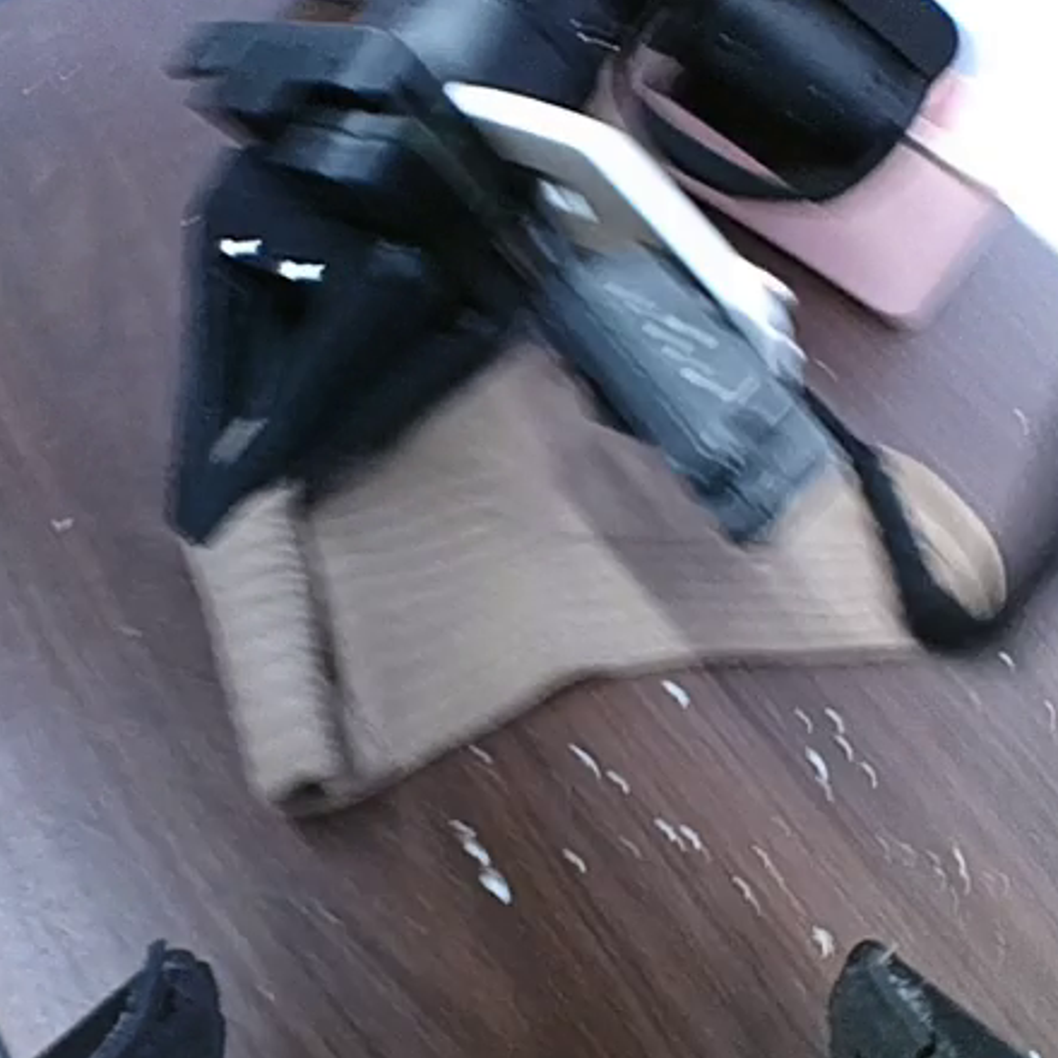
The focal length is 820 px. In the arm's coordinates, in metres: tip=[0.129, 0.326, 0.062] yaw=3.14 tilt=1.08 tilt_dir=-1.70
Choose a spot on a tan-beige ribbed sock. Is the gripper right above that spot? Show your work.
Tan-beige ribbed sock: pixel (522, 551)
Going straight down, the gripper lands at: (458, 1032)
Error right in the picture ~ 0.012 m
Error up in the picture ~ 0.111 m
Picture right, in the arm's axes = (cos(yaw), sin(yaw)) = (cos(3.14), sin(3.14)) = (-1.000, 0.002)
Picture up, in the arm's axes = (-sin(yaw), cos(yaw)) = (-0.002, -1.000)
Move = error right * picture right + error up * picture up = 0.012 * (-1.000, 0.002) + 0.111 * (-0.002, -1.000) = (-0.012, -0.111) m
New position = tip + move = (0.129, 0.326) + (-0.012, -0.111) = (0.117, 0.215) m
Length of the move = sqrt((-0.012)**2 + (-0.111)**2) = 0.112 m
Lined up (within 0.02 m)? 0.112 >= 0.02, so no
